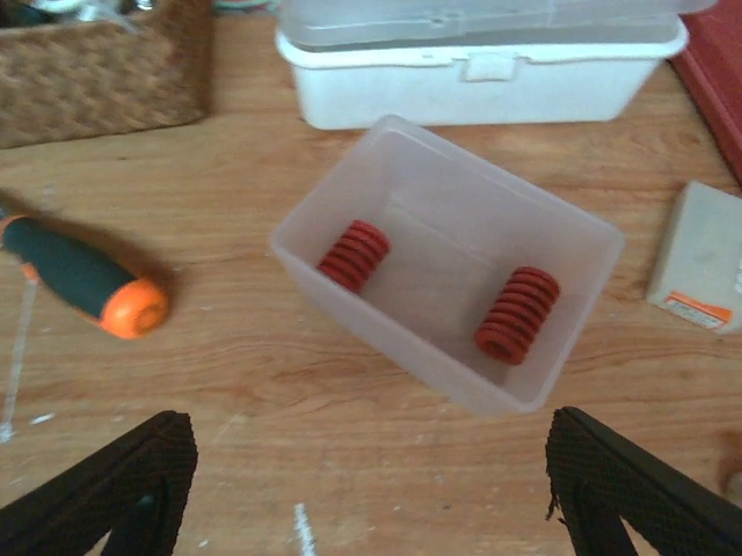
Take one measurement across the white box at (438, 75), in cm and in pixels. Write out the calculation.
True size ≈ 24.5 cm
Endpoints: (295, 80), (655, 68)
Size in pixels = √((655 − 295)² + (80 − 68)²) = 360 px
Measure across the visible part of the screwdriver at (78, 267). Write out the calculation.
True size ≈ 3.3 cm
Endpoints: (60, 298), (92, 247)
Size in pixels = √((92 − 60)² + (298 − 247)²) = 60 px
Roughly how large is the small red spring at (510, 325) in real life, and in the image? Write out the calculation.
True size ≈ 5.6 cm
Endpoints: (494, 356), (541, 270)
Size in pixels = √((541 − 494)² + (356 − 270)²) = 98 px
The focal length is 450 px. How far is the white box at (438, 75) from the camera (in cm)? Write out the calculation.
Depth = focal length × true size / size in pixels = 450 × 24.5 / 360 = 30.6 cm
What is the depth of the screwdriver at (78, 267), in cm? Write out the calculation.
Depth = focal length × true size / size in pixels = 450 × 3.3 / 60 = 24.8 cm
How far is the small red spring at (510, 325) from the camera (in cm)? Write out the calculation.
Depth = focal length × true size / size in pixels = 450 × 5.6 / 98 = 25.7 cm
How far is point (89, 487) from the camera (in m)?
0.063
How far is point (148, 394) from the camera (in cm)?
25.4
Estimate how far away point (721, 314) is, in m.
0.260
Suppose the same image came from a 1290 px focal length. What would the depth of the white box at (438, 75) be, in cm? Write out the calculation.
Depth = focal length × true size / size in pixels = 1290 × 24.5 / 360 = 87.8 cm
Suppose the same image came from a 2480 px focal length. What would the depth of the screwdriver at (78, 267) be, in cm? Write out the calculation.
Depth = focal length × true size / size in pixels = 2480 × 3.3 / 60 = 136.4 cm
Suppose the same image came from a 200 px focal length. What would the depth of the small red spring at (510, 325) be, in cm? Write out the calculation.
Depth = focal length × true size / size in pixels = 200 × 5.6 / 98 = 11.4 cm
